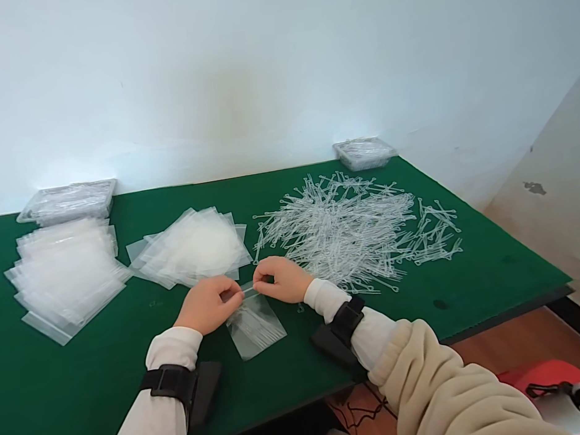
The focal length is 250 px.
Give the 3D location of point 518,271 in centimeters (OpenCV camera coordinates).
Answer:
(49.8, 11.7, 54.0)

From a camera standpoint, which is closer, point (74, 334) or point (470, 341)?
point (74, 334)

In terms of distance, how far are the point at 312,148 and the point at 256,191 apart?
0.786ft

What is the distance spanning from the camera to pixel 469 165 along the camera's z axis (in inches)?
46.62

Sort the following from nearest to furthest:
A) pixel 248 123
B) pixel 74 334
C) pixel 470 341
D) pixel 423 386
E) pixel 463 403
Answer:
pixel 463 403 → pixel 423 386 → pixel 74 334 → pixel 248 123 → pixel 470 341

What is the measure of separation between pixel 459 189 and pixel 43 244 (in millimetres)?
1596

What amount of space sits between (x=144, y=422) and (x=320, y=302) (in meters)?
0.266

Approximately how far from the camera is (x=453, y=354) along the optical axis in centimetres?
33.5

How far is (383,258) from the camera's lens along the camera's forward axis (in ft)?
1.750

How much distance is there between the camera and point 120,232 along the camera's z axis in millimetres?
829

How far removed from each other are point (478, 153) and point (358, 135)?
2.260 feet

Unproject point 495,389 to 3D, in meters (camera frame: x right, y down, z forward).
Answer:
(0.227, 0.190, 0.274)

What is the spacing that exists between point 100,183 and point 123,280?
314mm

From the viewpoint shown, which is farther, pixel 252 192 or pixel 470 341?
pixel 470 341

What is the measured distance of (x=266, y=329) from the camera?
42.0 cm

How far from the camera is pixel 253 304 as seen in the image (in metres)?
0.449

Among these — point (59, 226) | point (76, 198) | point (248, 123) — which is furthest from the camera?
point (248, 123)

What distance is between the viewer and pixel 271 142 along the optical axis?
0.767 m

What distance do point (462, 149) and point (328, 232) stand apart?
88.6 cm

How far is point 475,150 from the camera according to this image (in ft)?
3.649

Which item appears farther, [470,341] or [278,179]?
[470,341]

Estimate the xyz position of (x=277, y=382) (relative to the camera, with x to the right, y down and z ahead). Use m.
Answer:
(-0.023, 0.302, 0.453)

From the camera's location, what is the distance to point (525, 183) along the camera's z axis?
1260 millimetres
